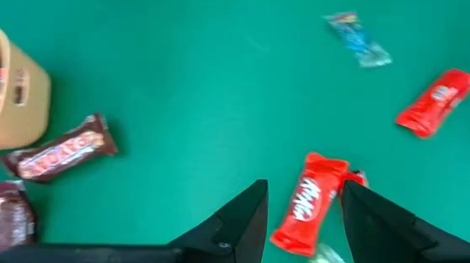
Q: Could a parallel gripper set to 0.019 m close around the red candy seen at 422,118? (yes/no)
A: No.
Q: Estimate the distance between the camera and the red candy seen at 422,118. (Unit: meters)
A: 0.262
